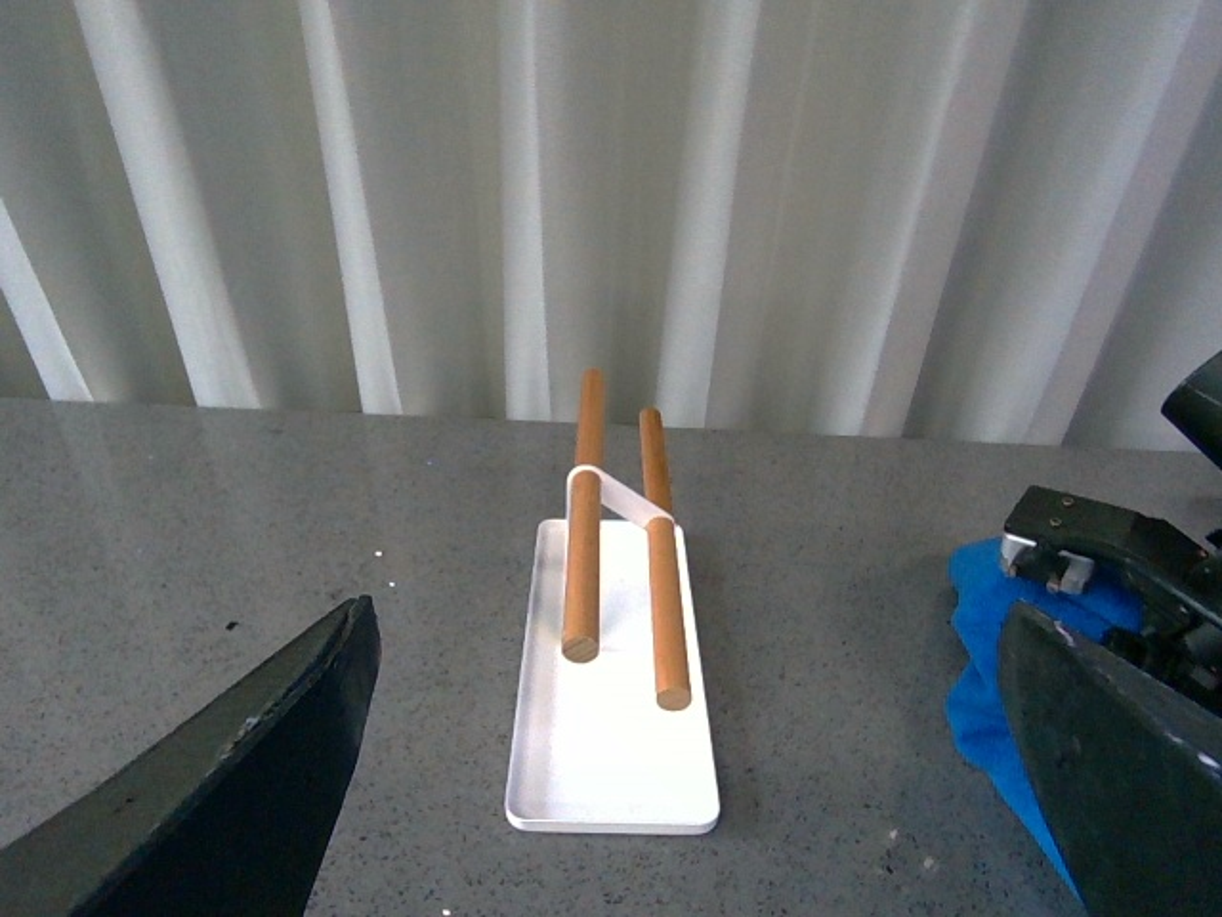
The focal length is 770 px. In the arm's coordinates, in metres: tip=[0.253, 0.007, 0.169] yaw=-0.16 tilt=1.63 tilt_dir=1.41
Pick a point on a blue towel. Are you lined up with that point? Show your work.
Blue towel: pixel (1104, 606)
Going straight down, the gripper lands: below the picture
Gap right in the picture ≈ 0.266 m
Gap up in the picture ≈ 0.250 m
Picture right, in the arm's axes = (cos(yaw), sin(yaw)) = (cos(-0.16), sin(-0.16)) = (0.987, -0.159)
Picture up, in the arm's axes = (-sin(yaw), cos(yaw)) = (0.159, 0.987)
Move = gap right × picture right + gap up × picture up = 0.266 × (0.987, -0.159) + 0.250 × (0.159, 0.987) = (0.302, 0.204) m
Target = tip + move = (0.253, 0.007) + (0.302, 0.204) = (0.555, 0.211) m
Length of the move = √(0.302² + 0.204²) = 0.364 m
Lined up (within 0.02 m)? 0.364 ≥ 0.02, so no
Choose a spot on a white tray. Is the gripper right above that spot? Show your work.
White tray: pixel (604, 763)
Going straight down, the gripper lands: below the picture
Gap right in the picture ≈ -0.004 m
Gap up in the picture ≈ 0.207 m
Picture right, in the arm's axes = (cos(yaw), sin(yaw)) = (cos(-0.16), sin(-0.16)) = (0.987, -0.159)
Picture up, in the arm's axes = (-sin(yaw), cos(yaw)) = (0.159, 0.987)
Move = gap right × picture right + gap up × picture up = -0.004 × (0.987, -0.159) + 0.207 × (0.159, 0.987) = (0.029, 0.205) m
Target = tip + move = (0.253, 0.007) + (0.029, 0.205) = (0.282, 0.212) m
Length of the move = √(0.029² + 0.205²) = 0.207 m
Lined up (within 0.02 m)? 0.207 ≥ 0.02, so no
